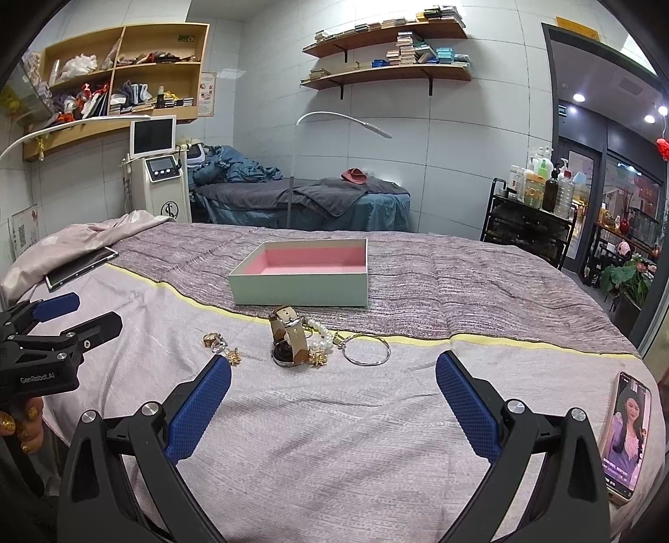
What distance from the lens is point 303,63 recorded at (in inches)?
62.38

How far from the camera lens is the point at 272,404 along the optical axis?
0.19 metres

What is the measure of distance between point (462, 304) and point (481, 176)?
47.35 inches

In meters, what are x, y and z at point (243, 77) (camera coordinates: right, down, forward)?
(-1.028, -2.328, 2.093)

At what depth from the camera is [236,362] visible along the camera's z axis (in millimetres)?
248

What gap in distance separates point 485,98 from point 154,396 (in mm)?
1669

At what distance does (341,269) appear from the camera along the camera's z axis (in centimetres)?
45.7

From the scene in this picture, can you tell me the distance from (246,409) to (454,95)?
163.1 cm

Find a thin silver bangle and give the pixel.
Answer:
(366, 349)

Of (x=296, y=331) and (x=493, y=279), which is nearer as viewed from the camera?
(x=296, y=331)

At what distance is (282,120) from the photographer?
1.96 meters

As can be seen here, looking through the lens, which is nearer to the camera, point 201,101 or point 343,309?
point 343,309

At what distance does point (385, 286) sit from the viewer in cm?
39.3

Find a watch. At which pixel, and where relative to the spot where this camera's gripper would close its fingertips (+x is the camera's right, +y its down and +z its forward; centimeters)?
[289, 338], offset (-4.3, 1.7, 10.2)

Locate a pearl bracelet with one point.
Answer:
(320, 338)

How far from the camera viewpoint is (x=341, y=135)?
164.6 cm

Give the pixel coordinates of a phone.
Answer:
[627, 435]

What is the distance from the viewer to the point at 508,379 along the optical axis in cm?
19.3

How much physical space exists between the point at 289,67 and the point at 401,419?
258.0 centimetres

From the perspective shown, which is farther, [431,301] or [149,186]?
[149,186]

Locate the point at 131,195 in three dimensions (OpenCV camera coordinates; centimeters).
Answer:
(-126.9, -53.7, 116.9)
